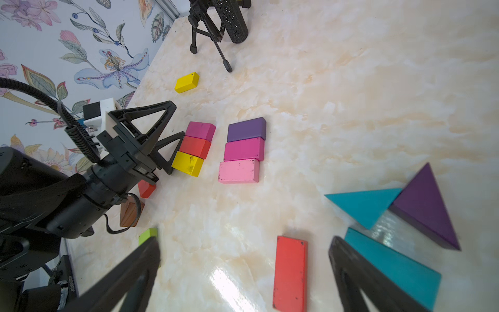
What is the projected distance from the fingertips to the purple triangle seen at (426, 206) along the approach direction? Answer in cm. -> 3.6
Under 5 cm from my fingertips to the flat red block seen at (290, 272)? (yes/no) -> No
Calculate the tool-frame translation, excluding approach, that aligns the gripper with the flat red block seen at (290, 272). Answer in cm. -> right 4.5, down 8.9
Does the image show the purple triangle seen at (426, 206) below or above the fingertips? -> Above
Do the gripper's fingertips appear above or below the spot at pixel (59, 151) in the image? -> Below
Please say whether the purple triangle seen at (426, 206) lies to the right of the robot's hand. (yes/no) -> Yes
